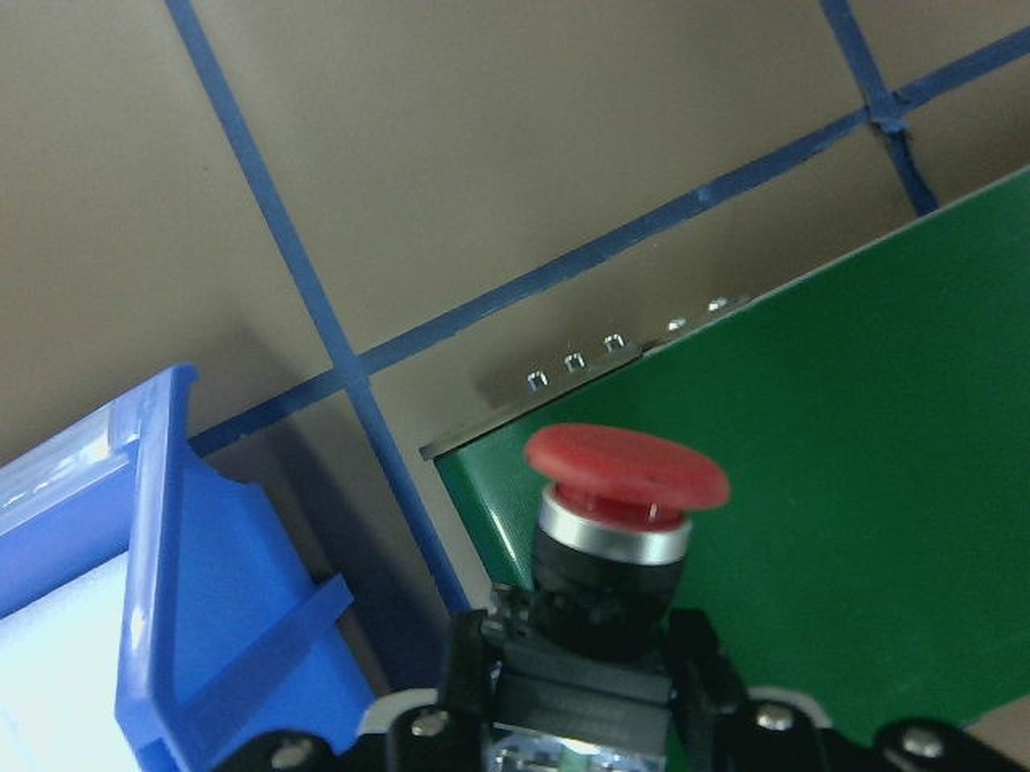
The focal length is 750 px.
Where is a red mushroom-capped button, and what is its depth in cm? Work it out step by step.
Location: (623, 478)
Endpoints: (526, 456), (724, 501)
Size in the image = sqrt((724 - 526)^2 + (501 - 456)^2) = 203 px
Physical size: about 4.0 cm
Distance from the camera = focal length * physical size / size in the image = 750 * 4.0 / 203 = 14.8 cm
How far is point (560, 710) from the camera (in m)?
0.138
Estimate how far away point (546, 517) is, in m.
0.149
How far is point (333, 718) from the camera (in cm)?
27.5
